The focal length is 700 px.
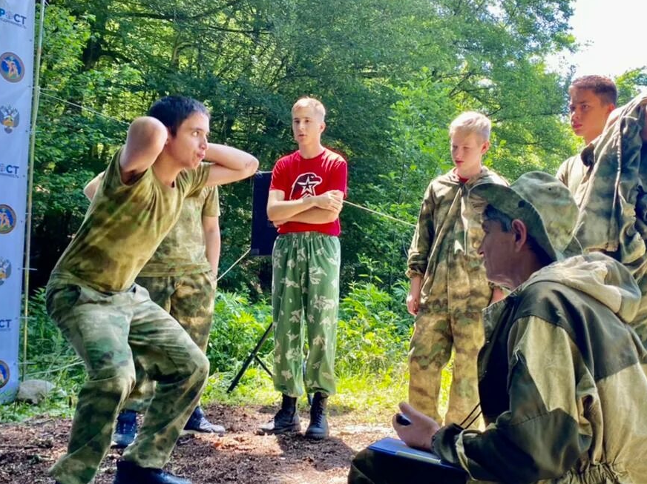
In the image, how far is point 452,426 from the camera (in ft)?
6.57

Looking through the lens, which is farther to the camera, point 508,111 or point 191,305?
point 508,111

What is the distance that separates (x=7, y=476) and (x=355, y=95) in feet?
35.9

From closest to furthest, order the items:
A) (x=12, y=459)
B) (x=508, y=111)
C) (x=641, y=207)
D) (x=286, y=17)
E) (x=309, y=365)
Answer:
(x=641, y=207) < (x=12, y=459) < (x=309, y=365) < (x=286, y=17) < (x=508, y=111)

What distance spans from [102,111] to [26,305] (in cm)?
689

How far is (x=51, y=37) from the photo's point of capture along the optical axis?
9831mm

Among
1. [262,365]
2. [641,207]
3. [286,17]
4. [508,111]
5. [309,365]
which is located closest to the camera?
[641,207]

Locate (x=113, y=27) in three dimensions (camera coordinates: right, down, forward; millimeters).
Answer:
(-3803, -3885, 12962)

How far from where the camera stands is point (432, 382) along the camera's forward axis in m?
3.99

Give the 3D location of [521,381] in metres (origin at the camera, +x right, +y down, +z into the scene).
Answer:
(0.50, 0.35, 1.73)

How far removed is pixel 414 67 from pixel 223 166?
35.9ft

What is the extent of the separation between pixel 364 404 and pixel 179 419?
2.65 meters

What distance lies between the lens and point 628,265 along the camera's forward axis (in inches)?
109

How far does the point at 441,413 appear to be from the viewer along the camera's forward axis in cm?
573

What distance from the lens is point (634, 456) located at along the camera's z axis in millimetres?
1808

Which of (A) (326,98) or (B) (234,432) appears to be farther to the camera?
(A) (326,98)

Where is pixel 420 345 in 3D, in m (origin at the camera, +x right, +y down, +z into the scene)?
(0.57, 0.60, 4.02)

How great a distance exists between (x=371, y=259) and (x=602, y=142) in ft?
29.4

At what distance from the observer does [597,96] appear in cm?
393

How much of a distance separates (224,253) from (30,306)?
3.93 meters

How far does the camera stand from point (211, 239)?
16.0 feet

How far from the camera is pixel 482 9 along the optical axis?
66.2 feet

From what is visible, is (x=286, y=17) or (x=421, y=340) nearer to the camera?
(x=421, y=340)
